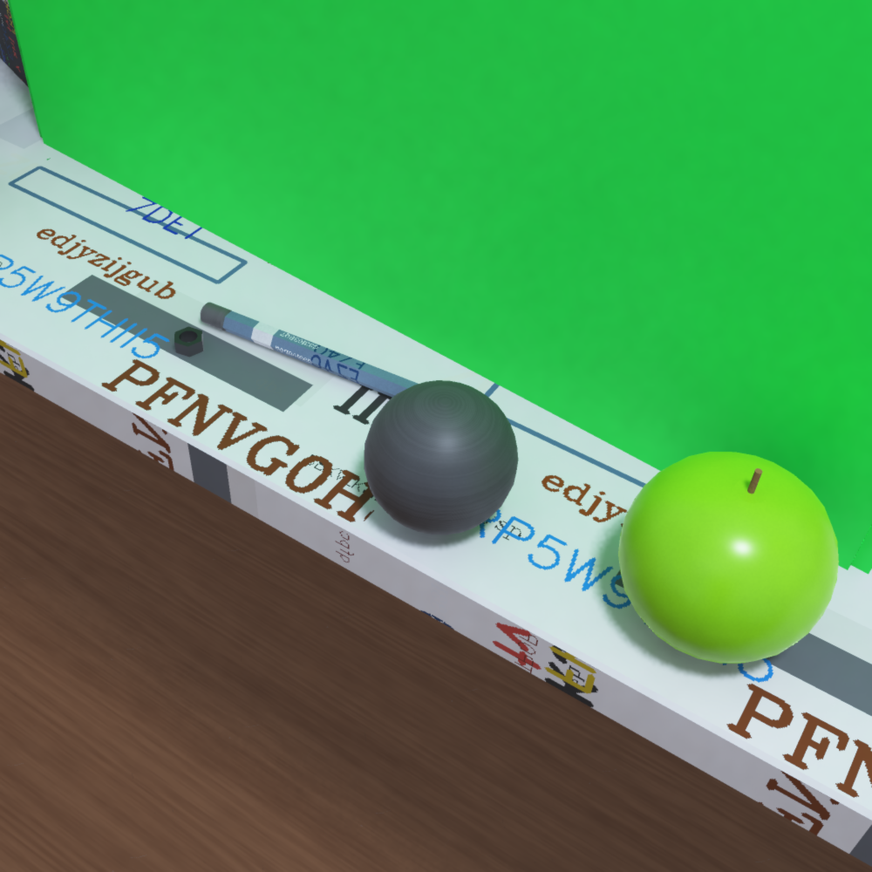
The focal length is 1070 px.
1. What is the direct line distance between the pencil at x=303, y=350 and the ball at x=440, y=457?
13.2 centimetres.
2. Of the pencil at x=303, y=350 and pixel x=756, y=387, which has the smaller depth?
Pixel x=756, y=387.
3. Which is farther out, the nut at x=192, y=339 or pixel x=410, y=616?
Pixel x=410, y=616.
4. Need depth of pixel x=121, y=91 from the camera.
55.8 centimetres.
5. Give the depth of the ball at x=440, y=457 relative to the camera.
39.8 centimetres.
6. From this vantage point, how far off is pixel x=592, y=166?
40.3 centimetres.
